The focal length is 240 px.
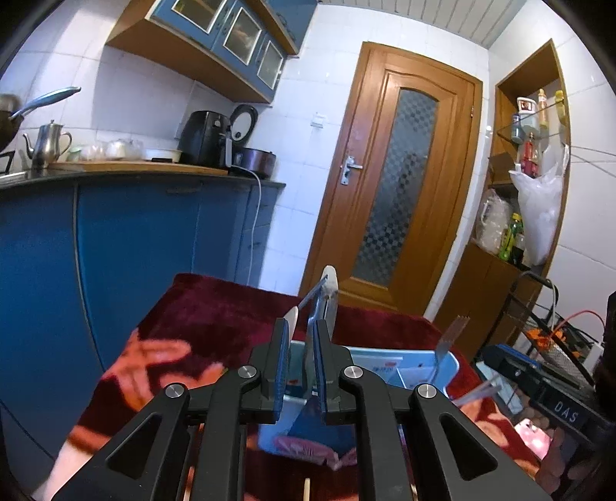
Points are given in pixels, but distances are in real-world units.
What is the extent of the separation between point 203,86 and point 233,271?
111.7 centimetres

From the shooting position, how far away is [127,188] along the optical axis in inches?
17.49

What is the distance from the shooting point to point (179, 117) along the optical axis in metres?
0.990

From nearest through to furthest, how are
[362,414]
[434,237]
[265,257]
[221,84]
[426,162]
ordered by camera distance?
[362,414] → [221,84] → [426,162] → [434,237] → [265,257]

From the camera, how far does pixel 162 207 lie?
596 millimetres

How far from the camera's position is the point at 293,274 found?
161.5 centimetres

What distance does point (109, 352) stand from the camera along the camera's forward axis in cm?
49.5

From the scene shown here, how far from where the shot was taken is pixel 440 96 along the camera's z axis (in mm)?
1036

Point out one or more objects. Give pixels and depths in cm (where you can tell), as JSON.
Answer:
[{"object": "white spoon", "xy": [331, 285], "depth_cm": 18.6}, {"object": "knife", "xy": [317, 310]}]

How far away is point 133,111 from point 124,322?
2.992 ft

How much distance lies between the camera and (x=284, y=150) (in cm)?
140.1

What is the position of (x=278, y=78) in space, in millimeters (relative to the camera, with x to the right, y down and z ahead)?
(-162, -1232, 1226)

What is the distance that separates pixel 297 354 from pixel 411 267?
1.382 meters

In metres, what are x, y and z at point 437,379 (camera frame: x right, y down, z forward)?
(0.152, 0.130, 0.214)

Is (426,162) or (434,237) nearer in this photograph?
(426,162)

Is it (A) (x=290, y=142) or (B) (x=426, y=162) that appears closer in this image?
(B) (x=426, y=162)

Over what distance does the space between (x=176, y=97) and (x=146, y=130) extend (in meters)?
0.256

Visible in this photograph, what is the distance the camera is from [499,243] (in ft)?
2.981
